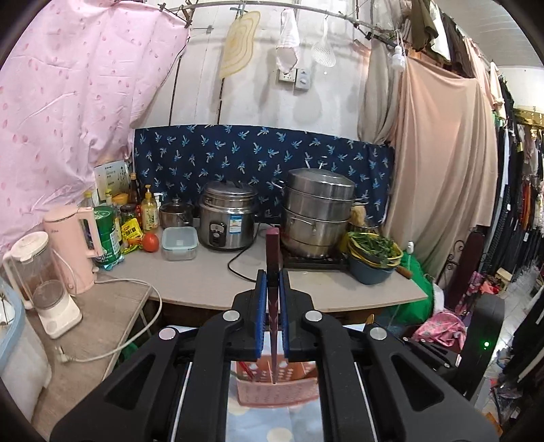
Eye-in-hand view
(1) How far away from the viewer does the pink perforated utensil basket at (277, 387) sit?
1. 178 mm
2. 277 mm
Solution: 2
(2) So is the grey counter at (210, 275) further from the camera than 1000 mm, would you say?
1. Yes
2. No
Solution: 2
(3) which is nearer, the steel steamer pot at (318, 210) or pixel (233, 160)
1. the steel steamer pot at (318, 210)
2. pixel (233, 160)
Solution: 1
(4) the depth at the rice cooker at (227, 217)?
1. 793 mm
2. 499 mm
Solution: 1
(5) In terms of depth, which comes first from the camera: pixel (259, 235) or pixel (184, 254)?
1. pixel (184, 254)
2. pixel (259, 235)
Solution: 1
(6) Who's farther from the camera here, pixel (136, 185) or pixel (137, 239)?
1. pixel (137, 239)
2. pixel (136, 185)
Solution: 2
(7) How far does pixel (116, 208) lie from the point of view of this shot?
1. 7097 mm
2. 3356 mm
3. 1587 mm
4. 751 mm
Solution: 4
(8) What's the z-distance of pixel (305, 256) from the camera?
1. 816 mm
2. 501 mm
Solution: 1
